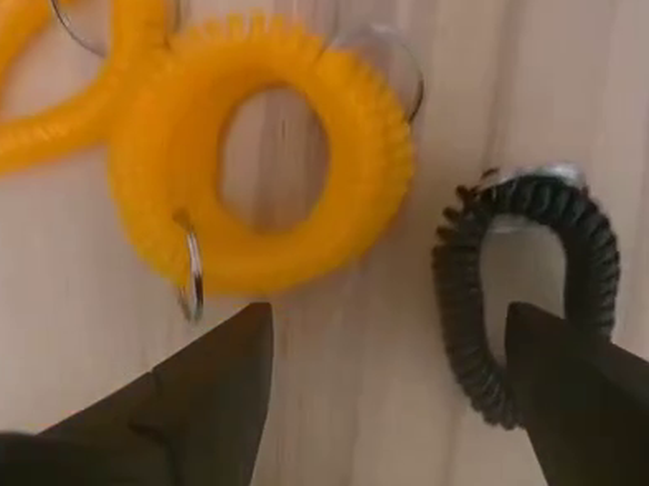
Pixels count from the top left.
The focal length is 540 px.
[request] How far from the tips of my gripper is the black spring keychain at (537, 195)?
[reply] 3.8 cm
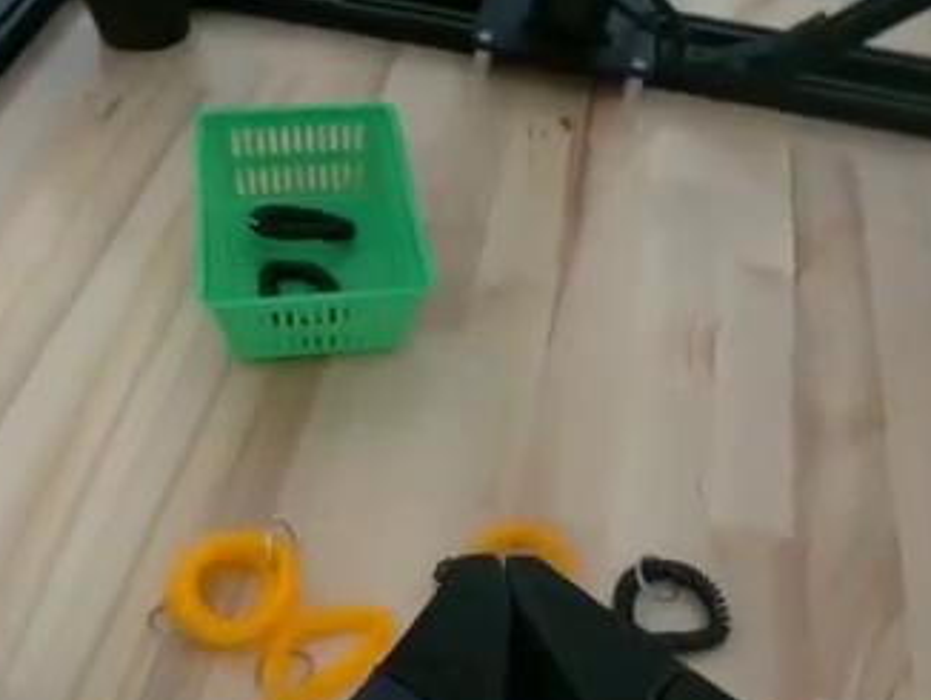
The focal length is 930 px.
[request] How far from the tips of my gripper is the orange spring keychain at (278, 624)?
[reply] 29.6 cm
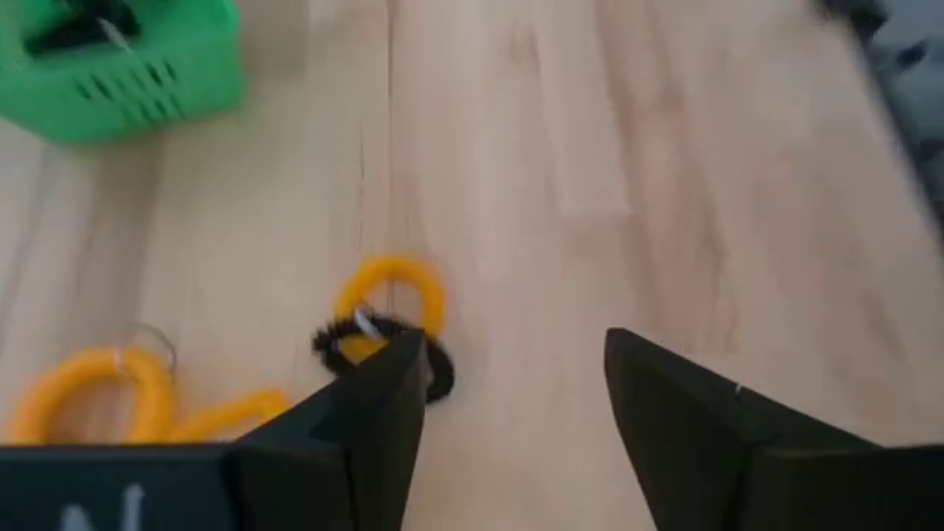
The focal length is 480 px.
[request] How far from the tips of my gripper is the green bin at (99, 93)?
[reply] 22.2 cm
